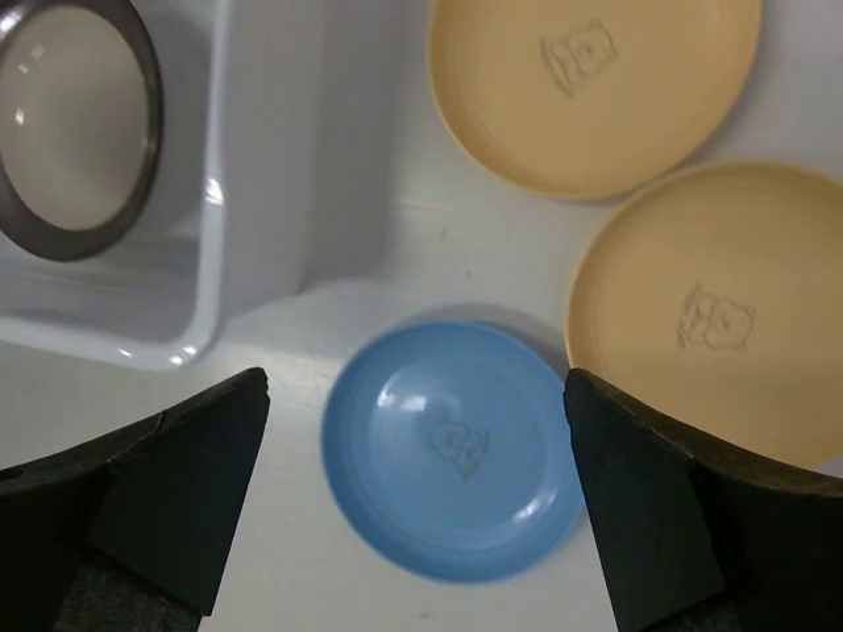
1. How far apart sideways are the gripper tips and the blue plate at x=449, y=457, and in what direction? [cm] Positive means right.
1.8
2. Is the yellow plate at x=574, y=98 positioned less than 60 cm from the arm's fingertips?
yep
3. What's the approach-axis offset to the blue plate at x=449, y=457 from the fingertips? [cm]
8.9
